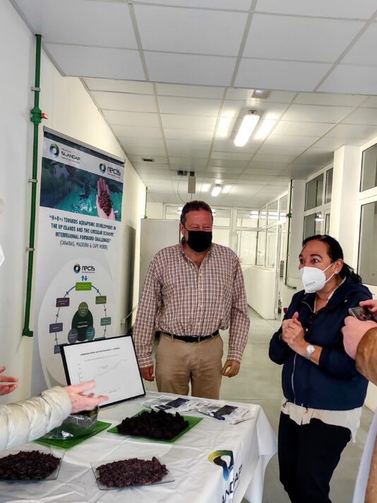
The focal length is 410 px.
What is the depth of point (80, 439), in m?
1.378
